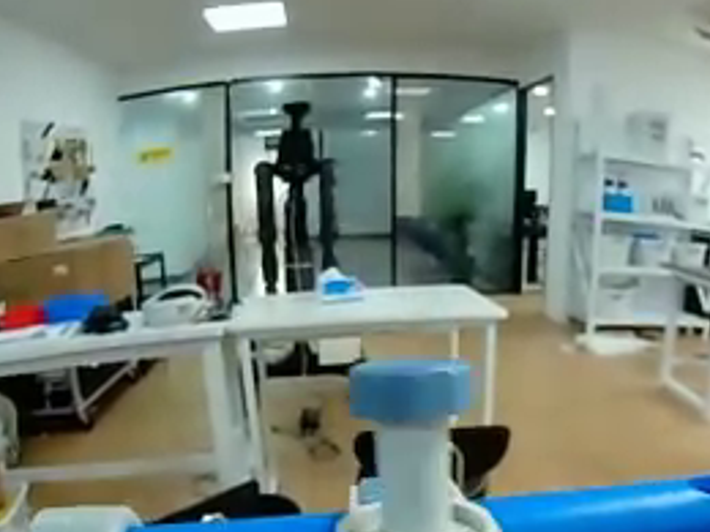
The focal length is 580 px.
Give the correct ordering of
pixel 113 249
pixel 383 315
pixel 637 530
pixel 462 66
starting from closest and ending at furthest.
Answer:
1. pixel 637 530
2. pixel 383 315
3. pixel 113 249
4. pixel 462 66

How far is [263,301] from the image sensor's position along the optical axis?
1980mm

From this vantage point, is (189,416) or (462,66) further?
(462,66)

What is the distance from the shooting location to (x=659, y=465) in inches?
82.75

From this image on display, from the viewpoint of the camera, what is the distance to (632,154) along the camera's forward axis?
4.17 meters

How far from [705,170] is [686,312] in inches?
48.65

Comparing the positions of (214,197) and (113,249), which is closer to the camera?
(113,249)

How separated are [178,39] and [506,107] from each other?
3.19m

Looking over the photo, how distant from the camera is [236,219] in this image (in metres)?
5.75

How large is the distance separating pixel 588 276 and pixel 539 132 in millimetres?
1949

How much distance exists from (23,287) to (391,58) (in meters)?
4.13

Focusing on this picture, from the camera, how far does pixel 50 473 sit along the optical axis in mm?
1930

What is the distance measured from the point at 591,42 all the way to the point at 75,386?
4315mm

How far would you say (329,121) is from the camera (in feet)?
18.66

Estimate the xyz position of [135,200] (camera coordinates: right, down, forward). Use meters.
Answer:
(-2.204, -0.777, 5.625)

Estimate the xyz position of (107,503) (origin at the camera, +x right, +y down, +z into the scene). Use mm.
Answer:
(-997, 858, 1997)

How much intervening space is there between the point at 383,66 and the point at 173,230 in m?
2.59

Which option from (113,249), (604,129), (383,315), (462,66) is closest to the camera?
(383,315)

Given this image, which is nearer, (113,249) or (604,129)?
(113,249)

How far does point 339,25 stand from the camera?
4897mm

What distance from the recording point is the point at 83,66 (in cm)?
453.3

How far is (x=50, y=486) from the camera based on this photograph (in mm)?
2138

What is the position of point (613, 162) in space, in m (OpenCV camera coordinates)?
(1.920, -0.906, 4.158)
